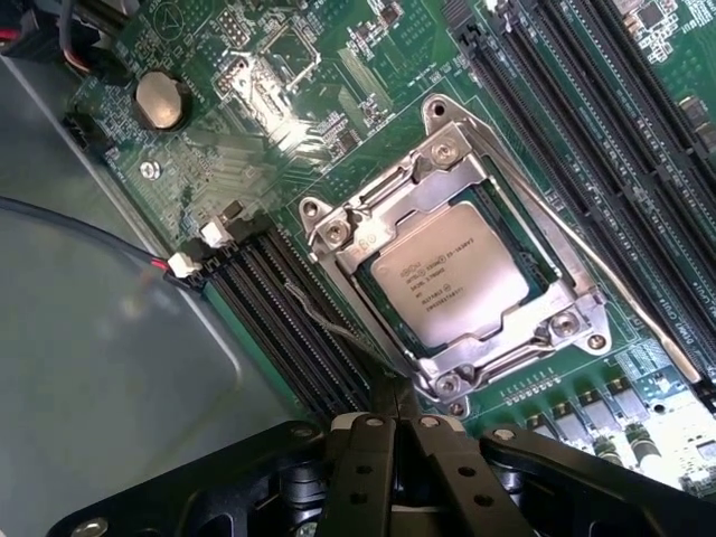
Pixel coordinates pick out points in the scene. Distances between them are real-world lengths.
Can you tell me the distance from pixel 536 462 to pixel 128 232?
0.547 ft

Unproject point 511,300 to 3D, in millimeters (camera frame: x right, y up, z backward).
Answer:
(52, -9, -148)

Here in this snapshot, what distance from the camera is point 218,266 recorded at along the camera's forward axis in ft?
0.58

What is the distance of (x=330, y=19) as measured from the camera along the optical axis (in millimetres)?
145

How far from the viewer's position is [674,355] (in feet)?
0.47

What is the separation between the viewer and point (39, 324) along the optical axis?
0.426ft

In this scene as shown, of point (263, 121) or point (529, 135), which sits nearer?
point (529, 135)

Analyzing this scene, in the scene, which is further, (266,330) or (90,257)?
(266,330)

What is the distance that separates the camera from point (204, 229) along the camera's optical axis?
0.523 ft

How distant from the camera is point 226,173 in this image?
17.1cm

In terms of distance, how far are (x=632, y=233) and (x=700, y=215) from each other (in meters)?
0.02

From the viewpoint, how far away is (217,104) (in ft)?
0.54

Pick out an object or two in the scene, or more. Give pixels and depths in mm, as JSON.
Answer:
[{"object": "cpu", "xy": [450, 289], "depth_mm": 152}]

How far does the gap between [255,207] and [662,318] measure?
0.15 metres

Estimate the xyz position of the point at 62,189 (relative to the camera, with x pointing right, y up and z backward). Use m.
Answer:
(-0.111, 0.031, -0.163)

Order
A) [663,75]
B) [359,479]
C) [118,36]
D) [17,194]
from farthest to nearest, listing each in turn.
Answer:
[118,36] > [17,194] > [663,75] > [359,479]

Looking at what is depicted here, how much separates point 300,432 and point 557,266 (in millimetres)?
97

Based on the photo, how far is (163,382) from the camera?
0.504 ft
